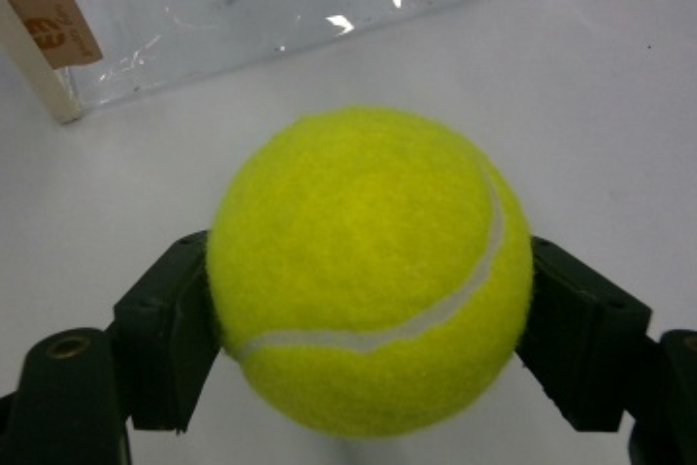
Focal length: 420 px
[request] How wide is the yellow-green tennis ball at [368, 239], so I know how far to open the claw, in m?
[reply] around 0.058 meters
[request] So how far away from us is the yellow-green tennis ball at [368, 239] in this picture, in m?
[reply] around 0.066 meters
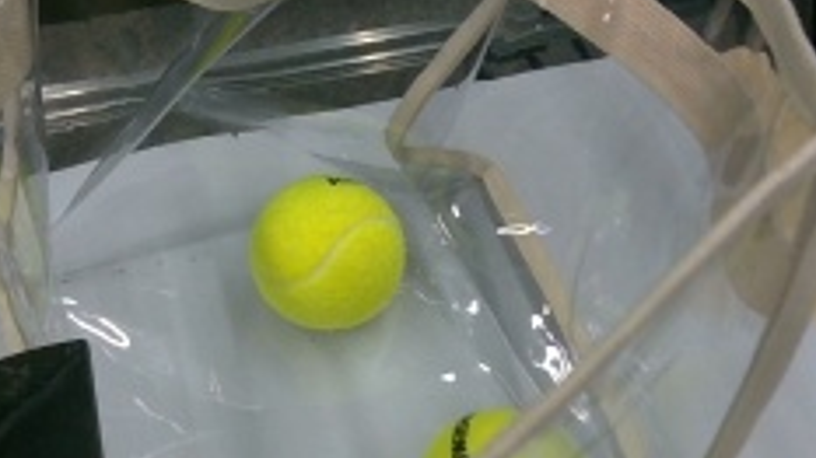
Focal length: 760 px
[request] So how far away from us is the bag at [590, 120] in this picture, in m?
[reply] around 0.418 meters
